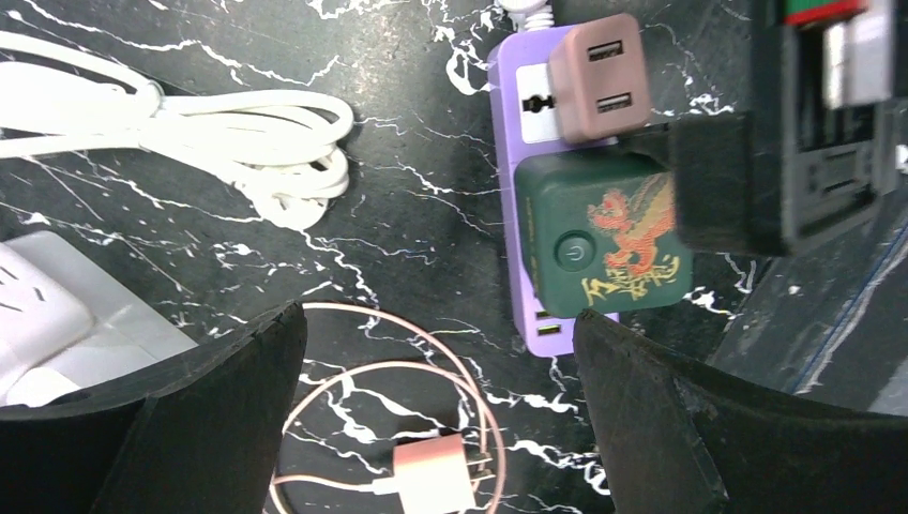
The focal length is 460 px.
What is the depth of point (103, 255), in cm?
24.6
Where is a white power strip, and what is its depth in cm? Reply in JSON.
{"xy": [45, 318], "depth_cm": 19.5}
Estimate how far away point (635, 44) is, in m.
0.160
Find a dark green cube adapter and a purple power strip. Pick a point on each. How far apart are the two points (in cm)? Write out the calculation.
Dark green cube adapter: at (606, 256), depth ≈ 16.6 cm
Purple power strip: at (528, 138), depth ≈ 19.9 cm
Difference across the image ≈ 5.6 cm
Depth difference = 19.9 - 16.6 = 3.3 cm
Straight-line distance = sqrt(difference across the image^2 + depth difference^2) = sqrt(5.6^2 + 3.3^2) = 6.5 cm
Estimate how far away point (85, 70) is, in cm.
22.0
